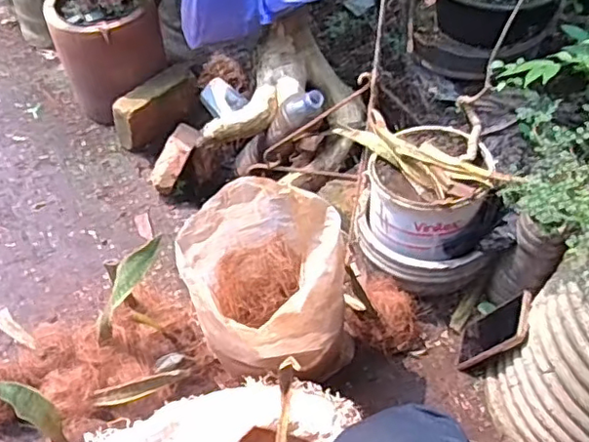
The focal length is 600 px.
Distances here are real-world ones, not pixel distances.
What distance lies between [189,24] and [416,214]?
591 mm

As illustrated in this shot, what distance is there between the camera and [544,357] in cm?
76.2

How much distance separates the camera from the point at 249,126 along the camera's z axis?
118.9 cm

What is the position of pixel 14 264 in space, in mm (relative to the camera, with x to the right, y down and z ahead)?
(-519, 85, 1077)

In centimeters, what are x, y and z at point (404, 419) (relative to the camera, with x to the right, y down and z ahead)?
(11.4, 20.9, 60.9)

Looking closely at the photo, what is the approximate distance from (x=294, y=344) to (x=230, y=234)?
169 millimetres

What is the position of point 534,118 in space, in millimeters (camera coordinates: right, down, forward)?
(317, -130, 823)

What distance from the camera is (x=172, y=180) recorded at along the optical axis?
1149mm

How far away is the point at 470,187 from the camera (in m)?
0.883

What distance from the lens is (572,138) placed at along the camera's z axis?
2.538 feet

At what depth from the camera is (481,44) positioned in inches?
46.28

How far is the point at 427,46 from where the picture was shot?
4.045ft

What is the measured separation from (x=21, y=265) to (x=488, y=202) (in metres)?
0.816

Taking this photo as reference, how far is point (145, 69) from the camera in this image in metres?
1.293

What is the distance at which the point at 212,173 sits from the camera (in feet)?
4.281

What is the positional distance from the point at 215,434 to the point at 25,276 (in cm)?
56.5

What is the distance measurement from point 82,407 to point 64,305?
0.258 meters
